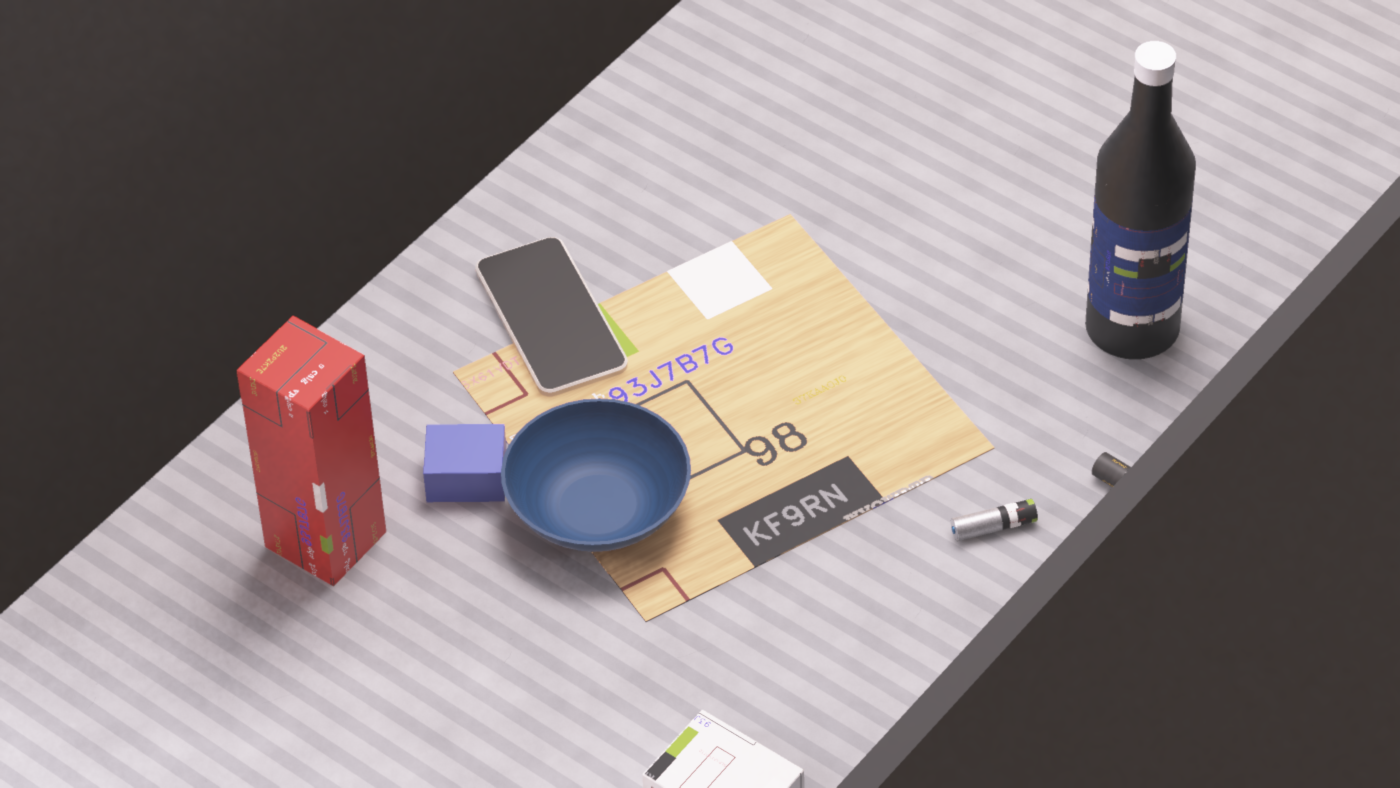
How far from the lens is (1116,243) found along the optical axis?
3247 millimetres

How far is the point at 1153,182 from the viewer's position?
125.70 inches

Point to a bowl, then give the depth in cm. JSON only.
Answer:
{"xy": [596, 474], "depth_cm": 326.6}

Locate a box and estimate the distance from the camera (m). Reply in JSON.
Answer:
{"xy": [313, 450], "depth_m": 3.084}

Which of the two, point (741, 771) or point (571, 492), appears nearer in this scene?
point (741, 771)

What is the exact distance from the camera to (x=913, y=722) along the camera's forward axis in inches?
100.16

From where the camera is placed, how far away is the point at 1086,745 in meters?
2.797

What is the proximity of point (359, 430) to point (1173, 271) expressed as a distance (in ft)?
2.134

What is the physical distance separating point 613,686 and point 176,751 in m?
0.327

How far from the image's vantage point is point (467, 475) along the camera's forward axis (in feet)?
10.609

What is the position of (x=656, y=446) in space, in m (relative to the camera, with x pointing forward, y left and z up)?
(3.256, 0.034, -0.041)

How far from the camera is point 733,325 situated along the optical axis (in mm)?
3370

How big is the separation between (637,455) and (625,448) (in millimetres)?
11

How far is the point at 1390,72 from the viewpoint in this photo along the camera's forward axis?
3543 mm

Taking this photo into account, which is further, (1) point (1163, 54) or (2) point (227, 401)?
(2) point (227, 401)

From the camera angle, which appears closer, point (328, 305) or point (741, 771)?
point (741, 771)

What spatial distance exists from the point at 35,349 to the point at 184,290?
18.5 centimetres

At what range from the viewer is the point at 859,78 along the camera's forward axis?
355.1 cm

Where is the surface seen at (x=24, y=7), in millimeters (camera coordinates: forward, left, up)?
(3243, 521, 298)
